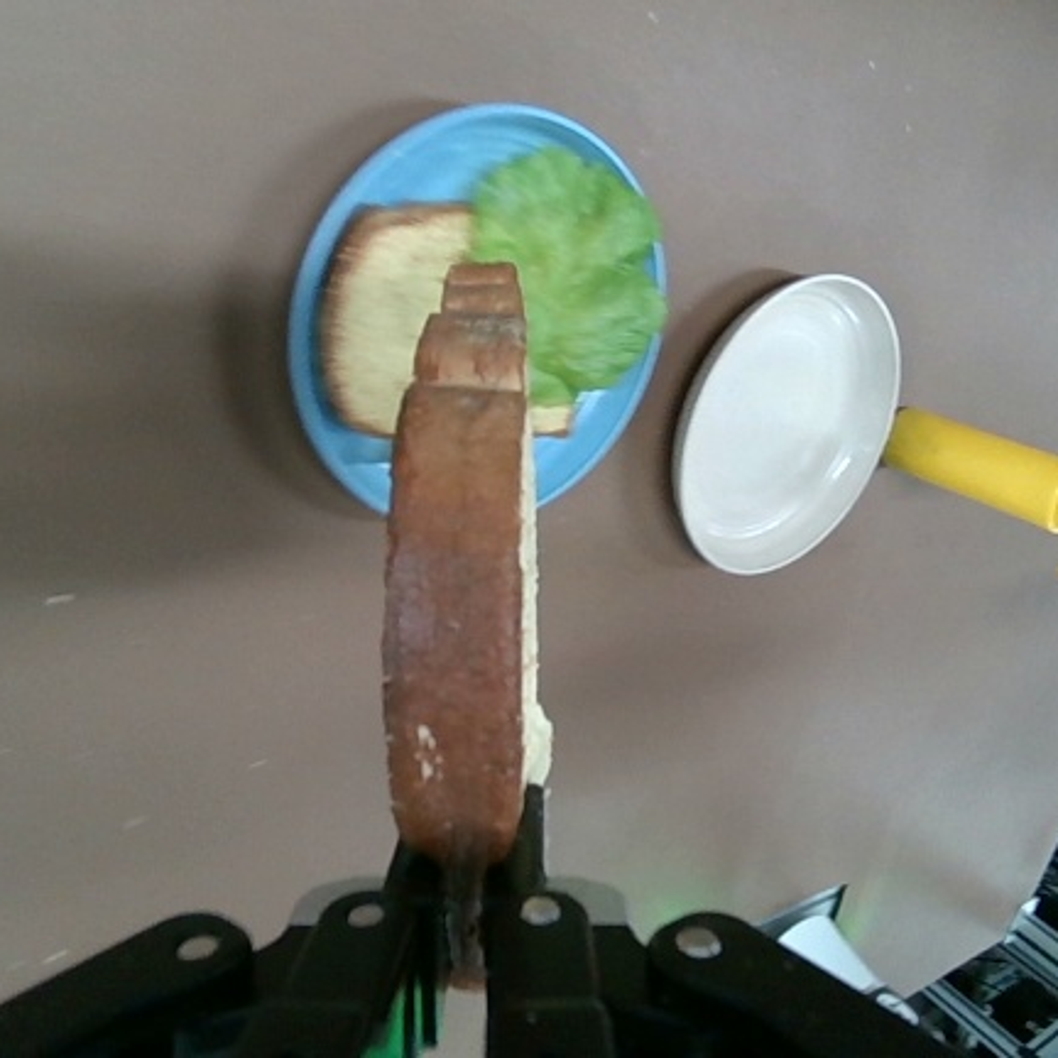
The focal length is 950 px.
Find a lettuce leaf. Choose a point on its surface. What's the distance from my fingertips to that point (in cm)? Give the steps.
Where the fingertips would meet: pixel (475, 839), depth ≈ 16.4 cm
Lettuce leaf: pixel (557, 214), depth ≈ 43.6 cm
Forward = object depth - fingertip depth = 43.6 - 16.4 = 27.2 cm
Right of the fingertips ≈ 2.1 cm
Down from the fingertips ≈ -18.5 cm
Straight-line distance = sqrt(forward^2 + right^2 + down^2) = sqrt(27.2^2 + 2.1^2 + (-18.5)^2) = 33.0 cm
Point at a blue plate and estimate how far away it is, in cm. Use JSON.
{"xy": [437, 162], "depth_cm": 41.4}
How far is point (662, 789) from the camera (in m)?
0.72
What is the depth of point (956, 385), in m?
0.76
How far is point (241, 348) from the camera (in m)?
0.41
